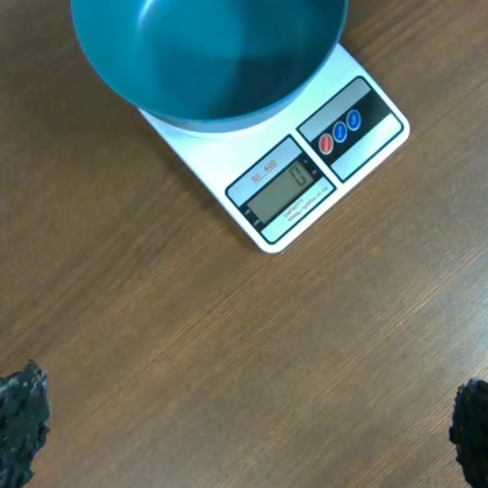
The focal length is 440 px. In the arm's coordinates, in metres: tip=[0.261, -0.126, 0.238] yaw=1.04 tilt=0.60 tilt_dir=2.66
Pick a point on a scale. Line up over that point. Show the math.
Scale: at (279, 168)
Spot straight below the gripper: (266, 333)
Gap right in the image: about 0.010 m
Gap up in the image: about 0.124 m
Image right, in the arm's axes = (cos(yaw), sin(yaw)) = (cos(1.04), sin(1.04)) = (0.506, 0.862)
Image up, in the arm's axes = (-sin(yaw), cos(yaw)) = (-0.862, 0.506)
Move = gap right * image right + gap up * image up = 0.010 * (0.506, 0.862) + 0.124 * (-0.862, 0.506) = (-0.102, 0.071) m
Target = tip + move = (0.261, -0.126) + (-0.102, 0.071) = (0.159, -0.055) m
Distance to move = sqrt((-0.102)^2 + 0.071^2) = 0.124 m
Lined up before moving (within 0.02 m)? 0.124 >= 0.02, so no
